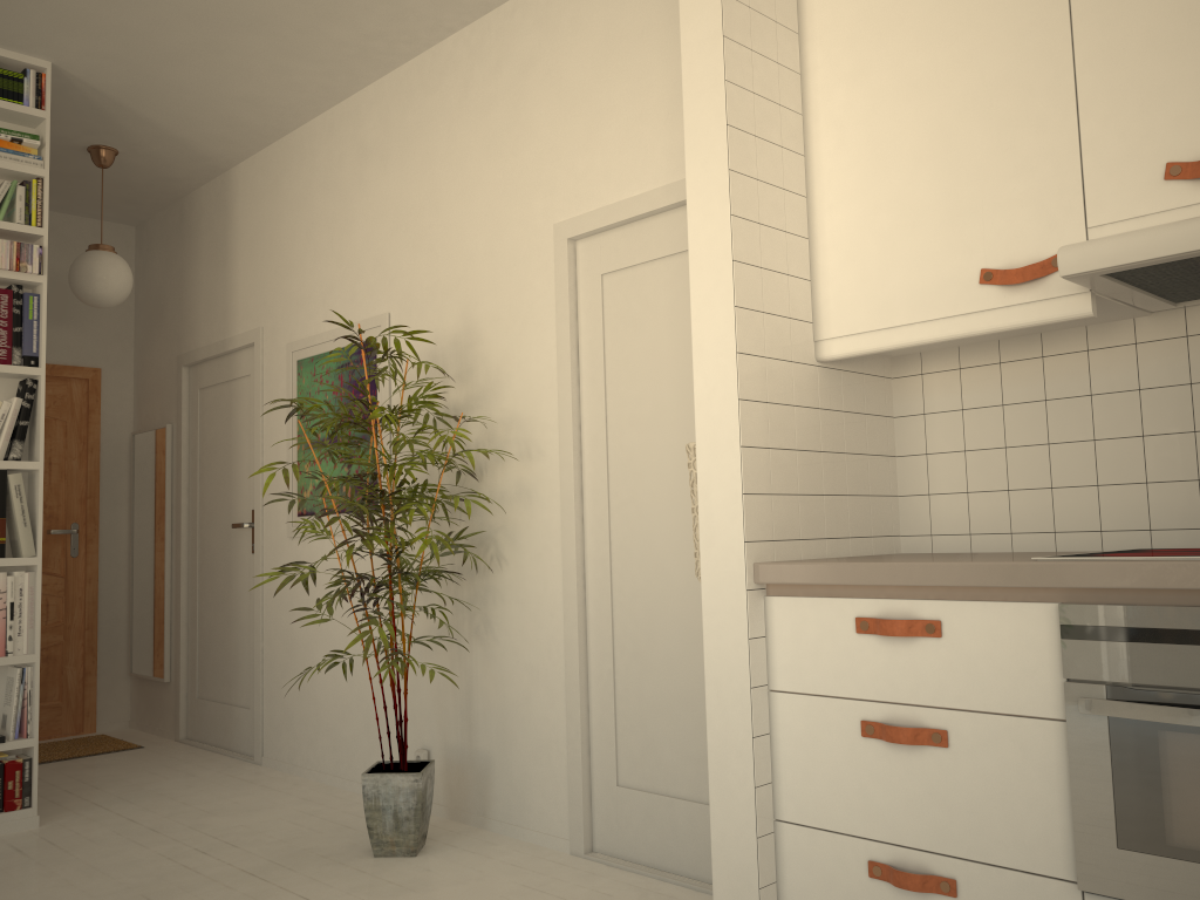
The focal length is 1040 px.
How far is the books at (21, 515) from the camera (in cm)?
393.1
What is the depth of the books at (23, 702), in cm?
388.7
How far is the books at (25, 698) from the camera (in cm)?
388.3
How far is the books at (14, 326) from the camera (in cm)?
397.3
